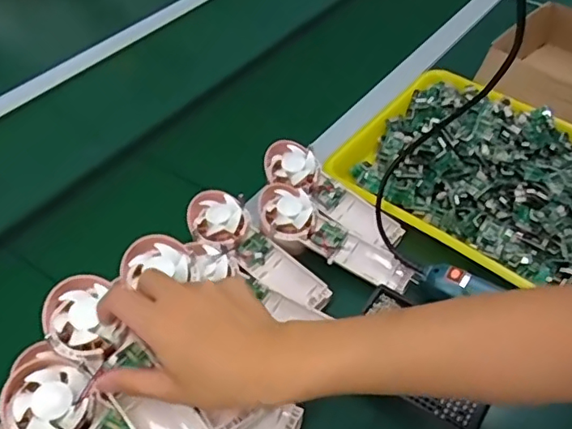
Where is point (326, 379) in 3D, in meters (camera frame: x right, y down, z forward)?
(0.029, 0.113, 0.381)

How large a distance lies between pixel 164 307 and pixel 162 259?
89mm

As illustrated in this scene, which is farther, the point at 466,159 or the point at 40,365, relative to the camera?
the point at 466,159

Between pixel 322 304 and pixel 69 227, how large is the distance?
31.8 cm

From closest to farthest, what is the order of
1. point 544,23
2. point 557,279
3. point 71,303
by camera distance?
point 71,303
point 557,279
point 544,23

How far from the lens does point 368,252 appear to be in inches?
22.52

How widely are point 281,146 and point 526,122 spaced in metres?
0.27

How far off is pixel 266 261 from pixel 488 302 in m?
0.25

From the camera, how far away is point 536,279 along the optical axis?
53.6 centimetres

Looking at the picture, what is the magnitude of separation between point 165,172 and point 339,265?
26.9cm

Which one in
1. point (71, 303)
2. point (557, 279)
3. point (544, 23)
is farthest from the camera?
point (544, 23)

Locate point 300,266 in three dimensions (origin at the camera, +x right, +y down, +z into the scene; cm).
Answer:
(1.6, 5.2, 55.3)

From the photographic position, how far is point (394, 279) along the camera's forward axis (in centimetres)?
55.8

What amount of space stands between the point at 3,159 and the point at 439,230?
55.3 cm

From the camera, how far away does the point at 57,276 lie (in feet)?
2.05

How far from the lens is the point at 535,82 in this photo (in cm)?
66.2

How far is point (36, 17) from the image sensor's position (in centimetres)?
128.6

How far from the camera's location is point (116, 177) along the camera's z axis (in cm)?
71.5

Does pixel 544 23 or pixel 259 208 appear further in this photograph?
pixel 544 23

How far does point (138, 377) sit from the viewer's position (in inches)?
16.35

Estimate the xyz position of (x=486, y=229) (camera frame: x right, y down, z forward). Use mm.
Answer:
(216, 17, 576)

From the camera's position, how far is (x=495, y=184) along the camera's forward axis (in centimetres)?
59.0

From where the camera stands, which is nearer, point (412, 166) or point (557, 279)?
point (557, 279)
